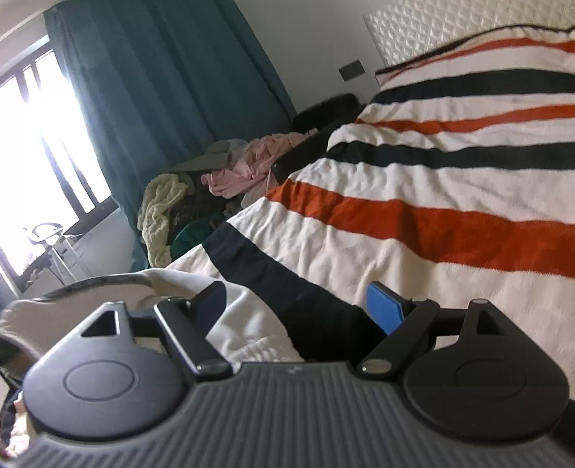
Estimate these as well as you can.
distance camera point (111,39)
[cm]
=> 123.2 centimeters
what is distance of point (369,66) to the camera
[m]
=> 1.279 meters
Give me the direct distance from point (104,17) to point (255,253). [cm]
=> 202.7 centimeters
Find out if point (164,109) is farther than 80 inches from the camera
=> no
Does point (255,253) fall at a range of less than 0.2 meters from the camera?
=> no
